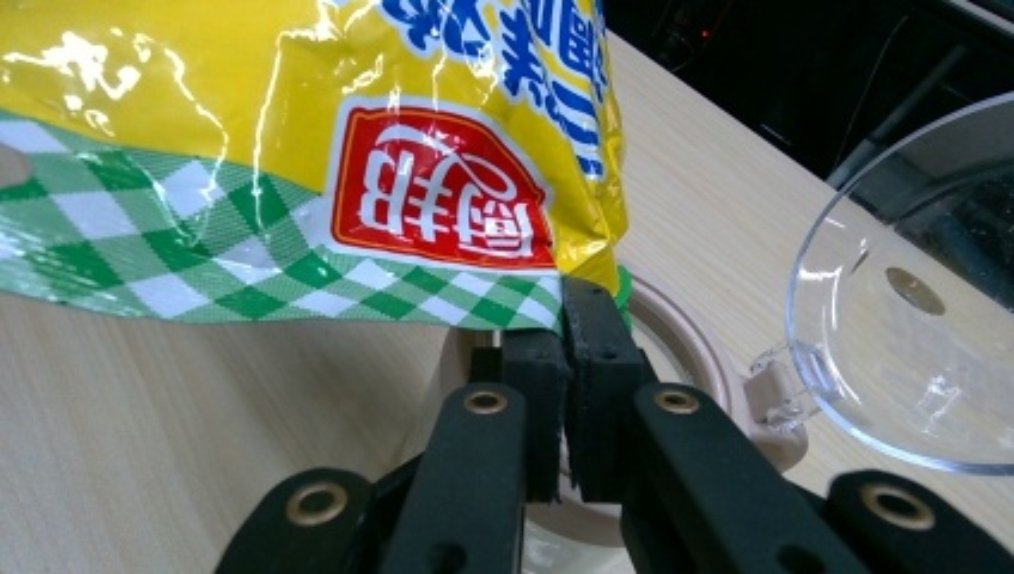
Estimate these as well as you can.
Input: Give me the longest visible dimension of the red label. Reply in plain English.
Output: Around 37 millimeters long.
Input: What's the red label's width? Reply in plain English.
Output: 25 millimeters or so.
